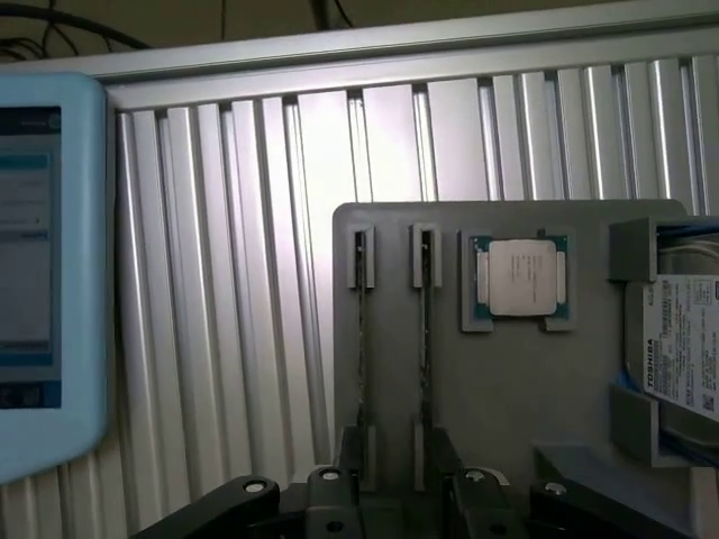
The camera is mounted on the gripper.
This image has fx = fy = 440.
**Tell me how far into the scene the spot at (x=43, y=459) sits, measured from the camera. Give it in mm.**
232 millimeters.

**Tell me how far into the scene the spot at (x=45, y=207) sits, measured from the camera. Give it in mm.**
239 millimeters.

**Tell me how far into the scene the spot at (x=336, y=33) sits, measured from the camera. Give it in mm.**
268 millimeters.

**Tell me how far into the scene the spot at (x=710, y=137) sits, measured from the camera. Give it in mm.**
265 millimeters.

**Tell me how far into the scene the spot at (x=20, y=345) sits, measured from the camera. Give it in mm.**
237 millimeters.

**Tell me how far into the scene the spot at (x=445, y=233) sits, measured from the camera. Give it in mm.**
260 millimeters.

